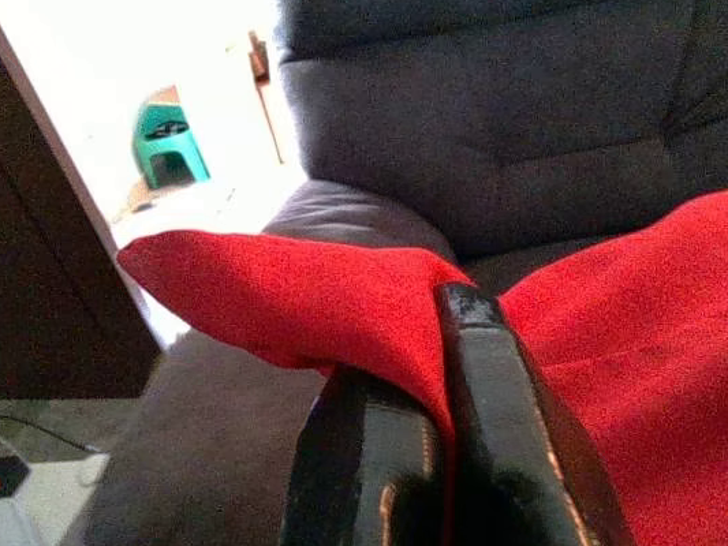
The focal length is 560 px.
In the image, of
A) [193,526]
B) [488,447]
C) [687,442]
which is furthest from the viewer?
[193,526]

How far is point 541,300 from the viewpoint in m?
0.119

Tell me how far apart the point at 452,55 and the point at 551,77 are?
0.452 ft

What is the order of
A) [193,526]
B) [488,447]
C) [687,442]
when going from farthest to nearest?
[193,526] > [687,442] > [488,447]

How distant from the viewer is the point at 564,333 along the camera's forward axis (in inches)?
4.13

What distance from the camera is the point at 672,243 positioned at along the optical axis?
12.2cm

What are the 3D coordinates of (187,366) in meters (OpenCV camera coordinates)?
(-0.154, 0.082, 0.486)

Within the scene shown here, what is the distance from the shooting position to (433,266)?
8.6 cm

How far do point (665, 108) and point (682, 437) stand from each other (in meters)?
0.774

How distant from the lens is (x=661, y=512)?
0.262 feet

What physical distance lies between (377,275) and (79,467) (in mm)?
789

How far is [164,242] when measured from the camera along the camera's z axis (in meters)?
0.075

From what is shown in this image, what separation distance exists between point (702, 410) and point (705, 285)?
0.120 feet

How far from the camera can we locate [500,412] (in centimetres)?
5.7

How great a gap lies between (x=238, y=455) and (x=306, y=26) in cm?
61.4

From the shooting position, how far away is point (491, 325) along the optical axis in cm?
7.0

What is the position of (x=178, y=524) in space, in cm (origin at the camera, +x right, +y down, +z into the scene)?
(-13.5, 18.3, 39.9)

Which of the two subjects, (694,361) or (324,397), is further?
(694,361)

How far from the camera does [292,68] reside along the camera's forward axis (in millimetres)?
822

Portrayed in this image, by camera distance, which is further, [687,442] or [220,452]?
[220,452]

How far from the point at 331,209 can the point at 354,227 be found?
65 mm

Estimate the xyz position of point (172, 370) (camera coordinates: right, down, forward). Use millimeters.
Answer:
(-170, 87, 491)

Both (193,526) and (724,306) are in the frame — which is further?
(193,526)
